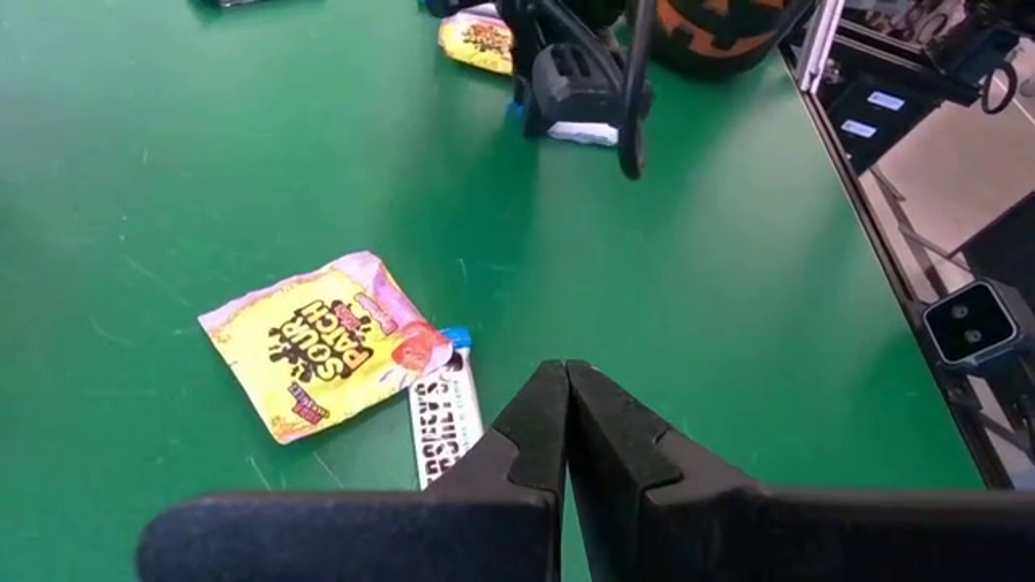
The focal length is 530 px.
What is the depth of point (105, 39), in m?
0.298
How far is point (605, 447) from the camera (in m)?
0.072
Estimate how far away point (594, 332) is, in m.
0.274
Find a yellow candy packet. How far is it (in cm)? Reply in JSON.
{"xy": [325, 340], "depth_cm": 21.9}
